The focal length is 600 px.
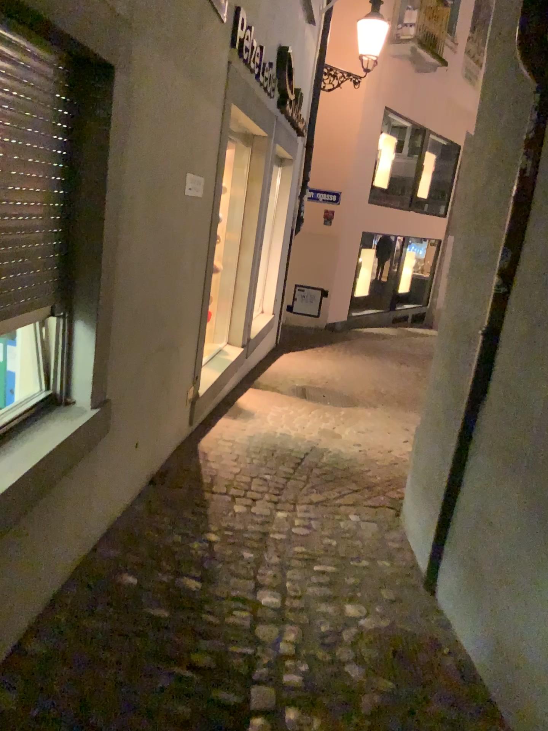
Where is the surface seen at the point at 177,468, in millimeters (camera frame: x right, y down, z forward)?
(-564, 651, 3551)

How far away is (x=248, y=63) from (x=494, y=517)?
3318mm

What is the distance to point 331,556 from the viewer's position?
2.78m

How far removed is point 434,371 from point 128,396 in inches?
54.8

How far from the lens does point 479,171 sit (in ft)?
8.34

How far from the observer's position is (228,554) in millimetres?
2680

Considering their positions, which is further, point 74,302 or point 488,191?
point 488,191

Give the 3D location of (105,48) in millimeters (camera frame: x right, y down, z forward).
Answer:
(-506, -934, 1828)

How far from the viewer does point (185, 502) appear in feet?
10.2

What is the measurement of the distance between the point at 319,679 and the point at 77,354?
1.37 meters

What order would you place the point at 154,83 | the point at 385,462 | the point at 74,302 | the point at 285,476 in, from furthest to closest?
the point at 385,462
the point at 285,476
the point at 154,83
the point at 74,302

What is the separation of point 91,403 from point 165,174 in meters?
1.08

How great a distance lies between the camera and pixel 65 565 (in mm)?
2189

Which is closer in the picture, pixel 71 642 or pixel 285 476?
pixel 71 642

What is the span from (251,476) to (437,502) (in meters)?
1.28

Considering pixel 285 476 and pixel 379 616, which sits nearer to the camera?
pixel 379 616

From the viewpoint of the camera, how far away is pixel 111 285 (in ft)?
7.17

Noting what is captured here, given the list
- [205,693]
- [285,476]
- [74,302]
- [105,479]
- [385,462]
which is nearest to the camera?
[205,693]

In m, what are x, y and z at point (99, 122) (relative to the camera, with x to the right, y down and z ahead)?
(-0.55, -0.75, 1.93)

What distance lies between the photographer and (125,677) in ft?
6.00

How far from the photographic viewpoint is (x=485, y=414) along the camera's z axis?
231 cm

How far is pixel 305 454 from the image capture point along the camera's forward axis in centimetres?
416

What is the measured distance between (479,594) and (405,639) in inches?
12.9
